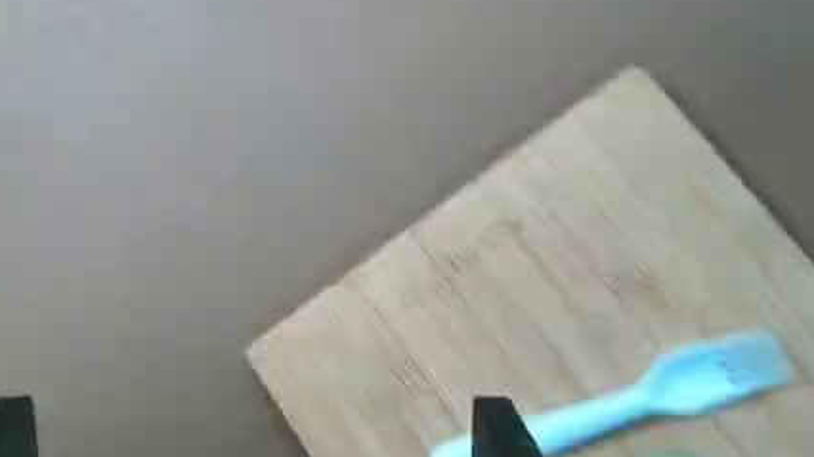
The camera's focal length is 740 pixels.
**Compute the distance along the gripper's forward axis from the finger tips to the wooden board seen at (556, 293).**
7.3 inches

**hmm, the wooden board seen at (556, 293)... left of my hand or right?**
right

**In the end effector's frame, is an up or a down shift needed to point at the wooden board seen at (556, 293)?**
down

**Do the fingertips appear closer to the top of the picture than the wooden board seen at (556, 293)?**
no

